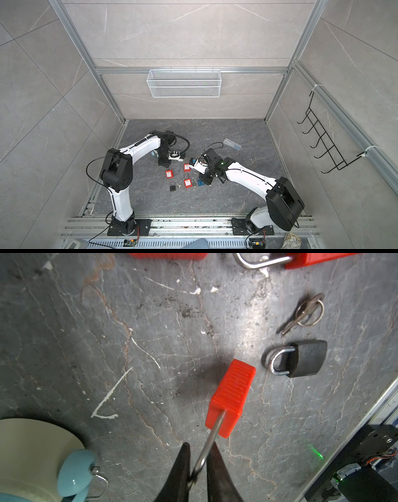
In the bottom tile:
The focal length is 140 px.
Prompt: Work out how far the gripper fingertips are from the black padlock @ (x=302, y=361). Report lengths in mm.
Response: 115 millimetres.

